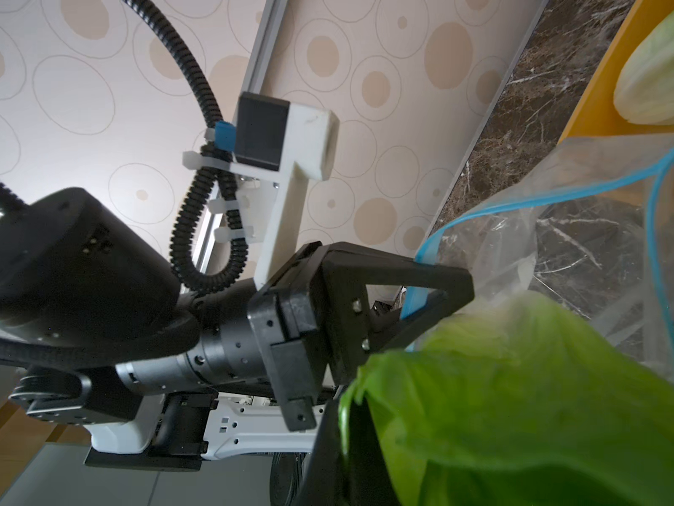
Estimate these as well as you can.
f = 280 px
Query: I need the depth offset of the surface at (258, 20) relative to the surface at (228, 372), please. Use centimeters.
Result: about 30.2 cm
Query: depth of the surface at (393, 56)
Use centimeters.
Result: about 52.7 cm
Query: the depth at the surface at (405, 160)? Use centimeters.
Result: about 60.5 cm
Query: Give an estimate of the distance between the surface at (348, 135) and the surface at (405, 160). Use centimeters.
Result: about 13.6 cm
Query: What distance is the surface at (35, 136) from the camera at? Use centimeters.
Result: about 46.0 cm
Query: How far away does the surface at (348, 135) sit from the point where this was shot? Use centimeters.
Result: about 56.2 cm
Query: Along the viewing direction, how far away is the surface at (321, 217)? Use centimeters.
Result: about 61.2 cm
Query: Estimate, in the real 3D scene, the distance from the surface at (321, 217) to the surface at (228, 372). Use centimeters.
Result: about 47.1 cm
